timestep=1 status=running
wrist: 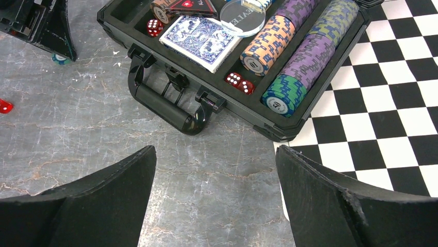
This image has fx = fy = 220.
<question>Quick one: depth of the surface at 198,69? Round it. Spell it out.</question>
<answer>Twenty-eight centimetres</answer>
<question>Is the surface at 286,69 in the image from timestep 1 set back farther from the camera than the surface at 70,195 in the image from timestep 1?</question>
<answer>Yes</answer>
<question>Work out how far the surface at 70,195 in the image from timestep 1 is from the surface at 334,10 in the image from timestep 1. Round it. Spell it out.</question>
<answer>Thirty-two centimetres</answer>
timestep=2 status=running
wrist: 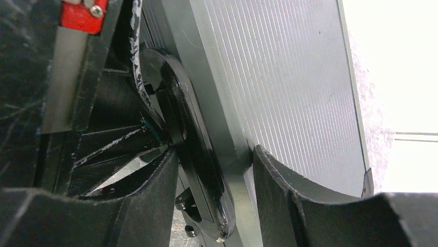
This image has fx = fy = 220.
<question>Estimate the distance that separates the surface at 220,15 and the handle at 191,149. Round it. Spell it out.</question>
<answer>Eight centimetres</answer>
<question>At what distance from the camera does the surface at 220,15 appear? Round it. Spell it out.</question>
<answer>Thirteen centimetres</answer>
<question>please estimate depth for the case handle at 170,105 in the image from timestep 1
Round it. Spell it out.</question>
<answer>Thirty centimetres</answer>
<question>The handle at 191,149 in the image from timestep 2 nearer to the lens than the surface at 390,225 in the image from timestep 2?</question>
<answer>No</answer>
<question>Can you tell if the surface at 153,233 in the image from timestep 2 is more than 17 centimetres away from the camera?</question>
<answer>No</answer>
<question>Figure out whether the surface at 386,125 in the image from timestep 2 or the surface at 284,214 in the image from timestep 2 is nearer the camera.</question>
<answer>The surface at 284,214 in the image from timestep 2</answer>
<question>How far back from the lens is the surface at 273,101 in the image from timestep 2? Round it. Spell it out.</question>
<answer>Sixteen centimetres</answer>
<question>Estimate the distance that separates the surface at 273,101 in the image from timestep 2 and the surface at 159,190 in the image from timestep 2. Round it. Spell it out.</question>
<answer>Eleven centimetres</answer>
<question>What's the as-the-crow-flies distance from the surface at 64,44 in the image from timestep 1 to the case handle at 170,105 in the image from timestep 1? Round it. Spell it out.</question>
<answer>Twenty centimetres</answer>
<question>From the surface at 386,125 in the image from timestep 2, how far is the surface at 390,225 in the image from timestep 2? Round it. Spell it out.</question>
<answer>Seventy centimetres</answer>
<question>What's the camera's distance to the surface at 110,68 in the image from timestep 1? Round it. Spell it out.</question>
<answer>Thirty-six centimetres</answer>
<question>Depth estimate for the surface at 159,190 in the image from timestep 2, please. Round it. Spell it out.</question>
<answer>Nine centimetres</answer>
